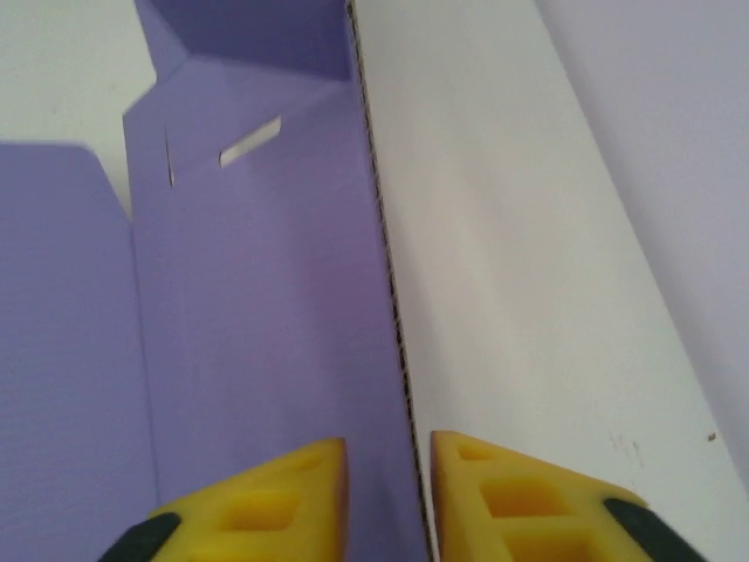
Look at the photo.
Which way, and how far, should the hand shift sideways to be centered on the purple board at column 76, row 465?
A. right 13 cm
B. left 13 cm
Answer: B.
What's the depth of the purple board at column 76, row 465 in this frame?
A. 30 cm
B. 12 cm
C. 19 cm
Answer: C.
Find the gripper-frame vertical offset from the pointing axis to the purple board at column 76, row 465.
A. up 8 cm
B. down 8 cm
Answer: B.
